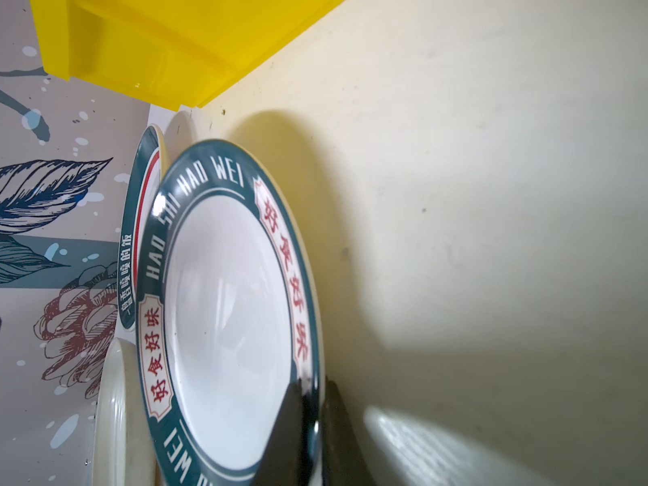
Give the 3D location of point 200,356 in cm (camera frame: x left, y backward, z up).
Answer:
(7.7, -16.7, -6.6)

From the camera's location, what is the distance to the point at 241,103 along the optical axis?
173mm

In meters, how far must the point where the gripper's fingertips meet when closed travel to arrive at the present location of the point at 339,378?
0.011

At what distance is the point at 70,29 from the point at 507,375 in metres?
0.224

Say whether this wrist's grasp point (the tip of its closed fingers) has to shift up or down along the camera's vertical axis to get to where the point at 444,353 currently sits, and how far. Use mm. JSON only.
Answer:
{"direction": "up", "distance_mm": 22}

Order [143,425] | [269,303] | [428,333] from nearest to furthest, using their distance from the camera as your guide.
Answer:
1. [428,333]
2. [269,303]
3. [143,425]

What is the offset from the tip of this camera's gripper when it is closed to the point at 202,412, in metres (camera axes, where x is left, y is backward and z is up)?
(0.066, -0.063, -0.044)

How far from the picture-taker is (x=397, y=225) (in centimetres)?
8.2

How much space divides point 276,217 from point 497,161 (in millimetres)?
66

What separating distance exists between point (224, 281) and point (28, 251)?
511mm

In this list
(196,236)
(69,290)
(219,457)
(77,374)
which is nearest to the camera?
(219,457)

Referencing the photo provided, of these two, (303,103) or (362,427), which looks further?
(303,103)

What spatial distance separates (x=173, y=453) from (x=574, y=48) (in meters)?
0.229

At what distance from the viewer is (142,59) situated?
0.526 feet

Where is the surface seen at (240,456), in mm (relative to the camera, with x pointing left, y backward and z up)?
(39, -127, -94)

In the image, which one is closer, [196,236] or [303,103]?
[303,103]

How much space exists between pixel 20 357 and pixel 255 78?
0.627 metres

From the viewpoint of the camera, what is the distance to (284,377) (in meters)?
0.109

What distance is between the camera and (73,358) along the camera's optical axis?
50.0 cm

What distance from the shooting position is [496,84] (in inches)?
2.59

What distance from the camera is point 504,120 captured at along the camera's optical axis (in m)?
0.064

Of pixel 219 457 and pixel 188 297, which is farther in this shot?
pixel 188 297

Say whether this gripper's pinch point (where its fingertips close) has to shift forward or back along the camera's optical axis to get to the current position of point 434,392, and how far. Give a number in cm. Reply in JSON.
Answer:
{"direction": "back", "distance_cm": 2.1}

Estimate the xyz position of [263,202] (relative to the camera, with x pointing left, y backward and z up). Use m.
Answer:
(0.024, -0.105, 0.015)

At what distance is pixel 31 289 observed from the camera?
43.8 centimetres

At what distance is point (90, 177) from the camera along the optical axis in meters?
0.450
